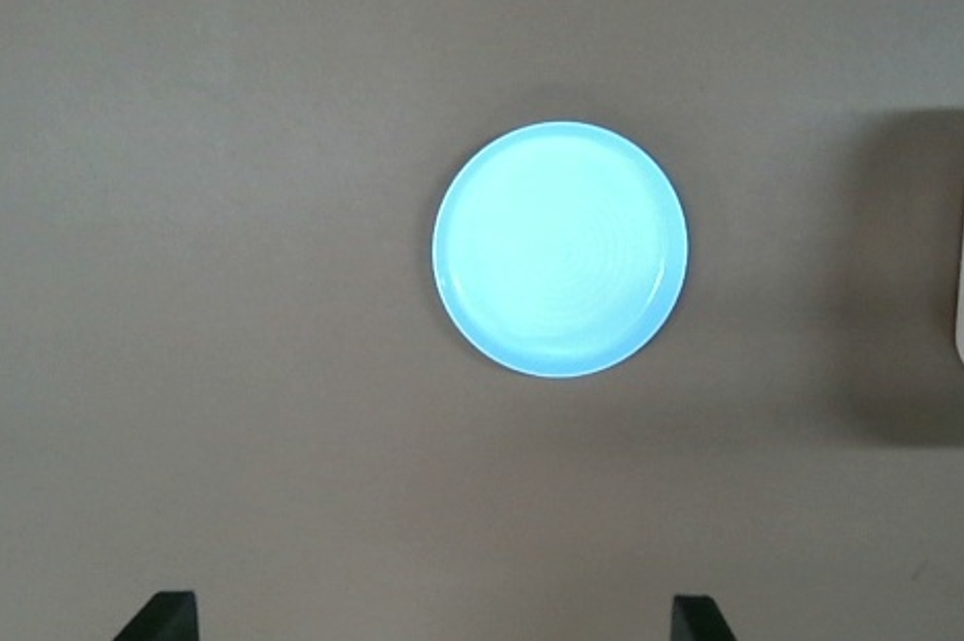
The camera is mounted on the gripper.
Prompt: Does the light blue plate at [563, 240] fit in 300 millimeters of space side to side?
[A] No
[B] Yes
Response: B

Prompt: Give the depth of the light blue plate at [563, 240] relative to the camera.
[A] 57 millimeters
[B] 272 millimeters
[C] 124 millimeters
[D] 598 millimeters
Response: D

